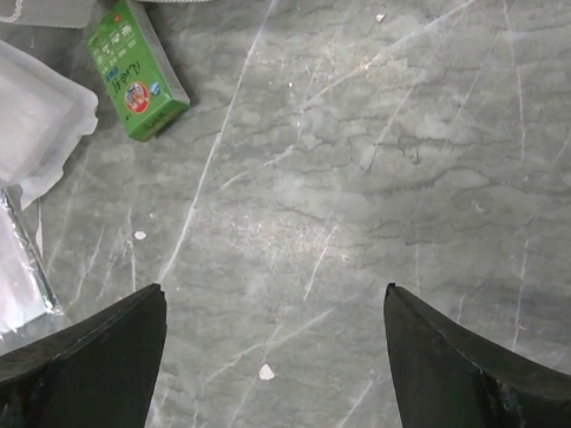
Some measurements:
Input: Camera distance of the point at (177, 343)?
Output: Around 0.270 m.
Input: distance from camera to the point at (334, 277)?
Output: Around 0.221 m.
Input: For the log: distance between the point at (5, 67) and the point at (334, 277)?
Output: Around 0.197 m.
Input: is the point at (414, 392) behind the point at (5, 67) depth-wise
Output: Nope.
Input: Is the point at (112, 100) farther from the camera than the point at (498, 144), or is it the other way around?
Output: The point at (112, 100).
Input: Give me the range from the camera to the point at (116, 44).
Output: Around 0.233 m.
